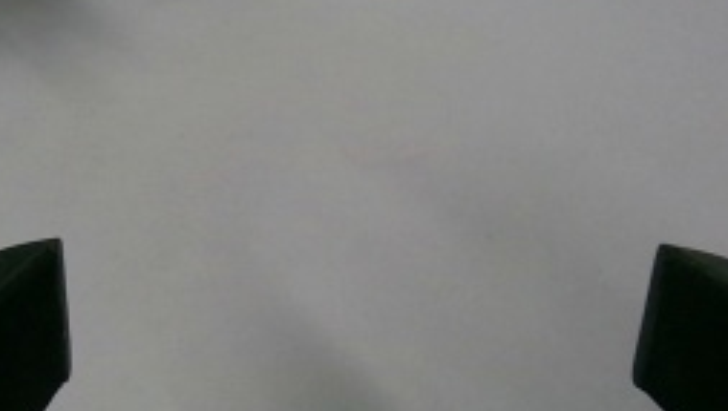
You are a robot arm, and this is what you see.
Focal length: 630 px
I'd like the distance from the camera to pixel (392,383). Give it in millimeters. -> About 159 mm.
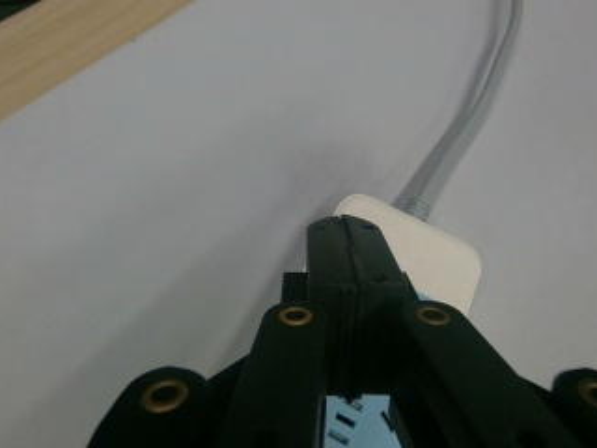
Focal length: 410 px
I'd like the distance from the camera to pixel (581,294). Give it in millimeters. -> About 210 mm.
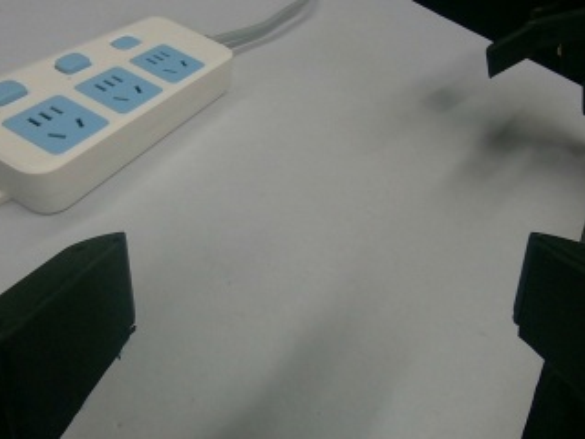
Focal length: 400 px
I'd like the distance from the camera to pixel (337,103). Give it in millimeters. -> About 323 mm.
